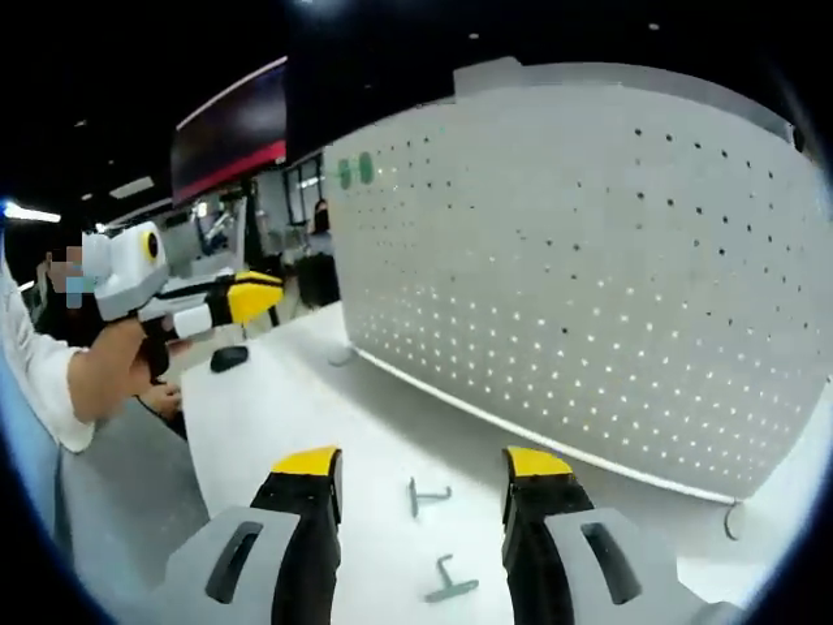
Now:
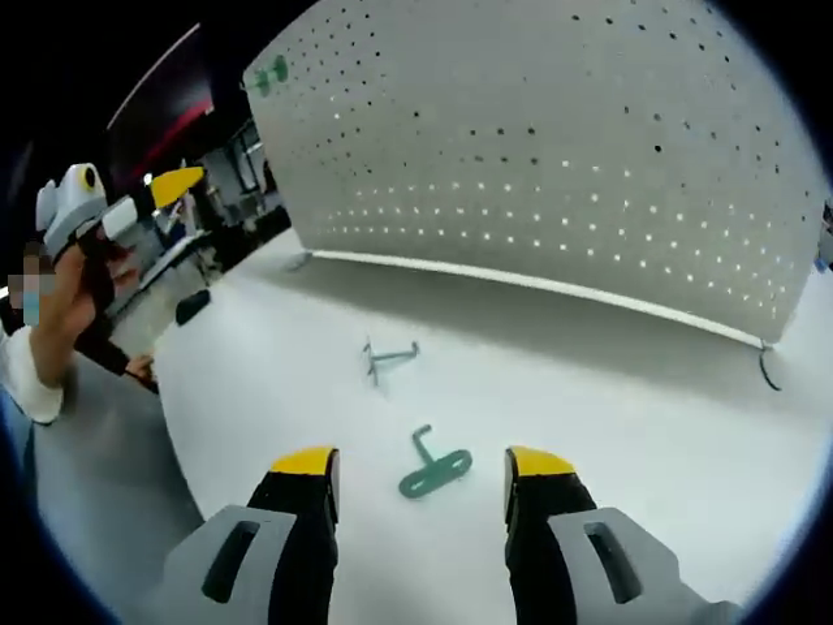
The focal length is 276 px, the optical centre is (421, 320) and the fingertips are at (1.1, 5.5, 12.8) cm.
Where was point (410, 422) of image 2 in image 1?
[436, 551]
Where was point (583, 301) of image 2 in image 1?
[577, 462]
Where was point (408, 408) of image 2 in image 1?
[435, 539]
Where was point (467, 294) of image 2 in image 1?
[490, 442]
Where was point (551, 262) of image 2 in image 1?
[557, 417]
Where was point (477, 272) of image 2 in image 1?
[496, 418]
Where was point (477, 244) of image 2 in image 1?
[499, 387]
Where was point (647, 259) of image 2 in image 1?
[640, 422]
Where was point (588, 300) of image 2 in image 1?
[581, 461]
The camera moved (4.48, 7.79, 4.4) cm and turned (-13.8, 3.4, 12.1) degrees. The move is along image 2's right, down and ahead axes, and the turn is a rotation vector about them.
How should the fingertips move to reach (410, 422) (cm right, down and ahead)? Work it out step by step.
Match in image 1: (436, 551)
Lens distortion: too large to triangulate
Estimated depth ≈ 17.7 cm
Right of the camera ≈ -0.7 cm
Down from the camera ≈ 6.9 cm
Offset = (right, down, depth) - fingertips = (-0.7, 6.9, 17.7) - (1.1, 5.5, 12.8) = (-1.8, 1.4, 4.9) cm
Between the fingers? no
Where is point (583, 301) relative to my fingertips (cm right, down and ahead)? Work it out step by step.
Match in image 1: (577, 462)
Lens distortion: too large to triangulate
Estimated depth ≈ 22.7 cm
Right of the camera ≈ 15.3 cm
Down from the camera ≈ -1.8 cm
Offset = (right, down, depth) - fingertips = (15.3, -1.8, 22.7) - (1.1, 5.5, 12.8) = (14.2, -7.3, 9.9) cm
Between the fingers? no
